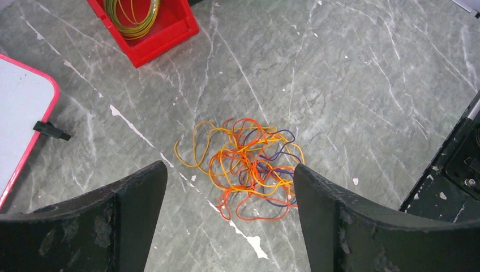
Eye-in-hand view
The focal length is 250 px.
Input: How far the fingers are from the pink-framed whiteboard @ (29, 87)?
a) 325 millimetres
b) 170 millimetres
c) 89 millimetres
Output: a
